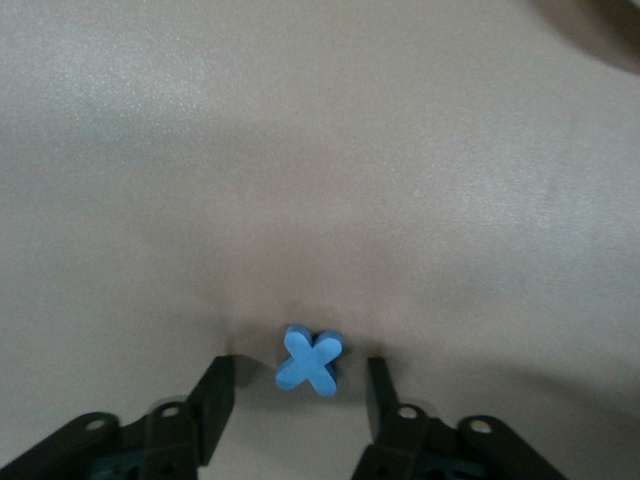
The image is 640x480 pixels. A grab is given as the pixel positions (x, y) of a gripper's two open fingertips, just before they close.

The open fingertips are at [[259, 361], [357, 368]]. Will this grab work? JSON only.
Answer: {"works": true}

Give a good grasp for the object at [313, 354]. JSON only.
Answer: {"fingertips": [[252, 348], [365, 366]]}

